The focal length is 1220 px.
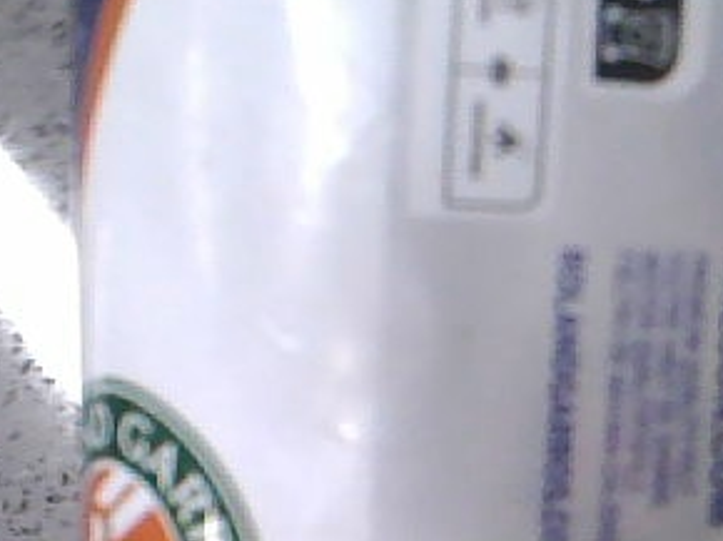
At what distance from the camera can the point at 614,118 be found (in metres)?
0.09

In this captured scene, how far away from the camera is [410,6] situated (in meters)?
0.09

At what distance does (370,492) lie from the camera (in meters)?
0.09

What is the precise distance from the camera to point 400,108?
0.09 m

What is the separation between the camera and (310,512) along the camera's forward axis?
88mm

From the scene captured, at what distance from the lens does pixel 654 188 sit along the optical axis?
0.285 ft

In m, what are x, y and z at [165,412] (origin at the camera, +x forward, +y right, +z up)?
(0.092, -0.015, -0.011)

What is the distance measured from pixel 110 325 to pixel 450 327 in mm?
27

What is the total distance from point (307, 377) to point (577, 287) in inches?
0.79

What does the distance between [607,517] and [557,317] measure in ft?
0.05

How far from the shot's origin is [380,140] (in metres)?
0.09

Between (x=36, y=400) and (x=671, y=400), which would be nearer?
(x=671, y=400)

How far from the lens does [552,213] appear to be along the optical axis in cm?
8.6

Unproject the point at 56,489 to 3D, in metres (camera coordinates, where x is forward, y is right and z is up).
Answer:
(0.222, -0.055, -0.040)

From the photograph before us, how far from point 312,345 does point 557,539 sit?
0.02 metres

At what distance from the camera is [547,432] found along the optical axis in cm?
8.7

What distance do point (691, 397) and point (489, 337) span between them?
0.02 meters

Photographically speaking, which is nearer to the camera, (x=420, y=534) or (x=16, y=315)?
(x=420, y=534)

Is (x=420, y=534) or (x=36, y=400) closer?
(x=420, y=534)

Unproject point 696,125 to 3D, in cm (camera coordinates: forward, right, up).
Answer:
(8.8, 2.4, 1.0)

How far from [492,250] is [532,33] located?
15mm
